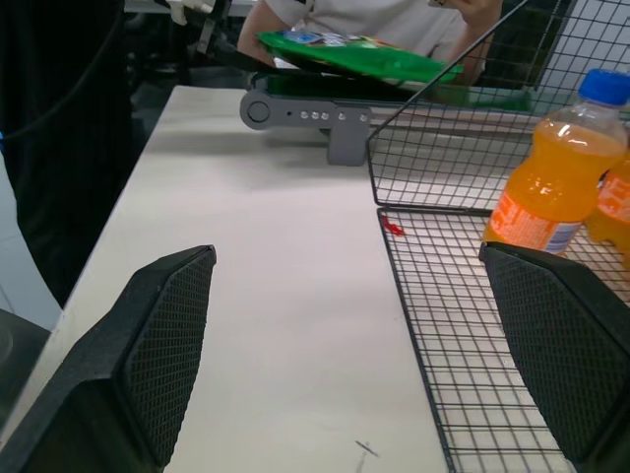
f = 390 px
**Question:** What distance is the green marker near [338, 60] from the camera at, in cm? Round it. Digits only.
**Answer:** not visible

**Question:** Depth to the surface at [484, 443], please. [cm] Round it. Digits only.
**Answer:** 21

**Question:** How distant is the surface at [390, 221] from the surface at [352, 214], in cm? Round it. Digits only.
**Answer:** 4

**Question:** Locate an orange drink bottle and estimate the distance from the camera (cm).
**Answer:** [556, 168], 27 centimeters

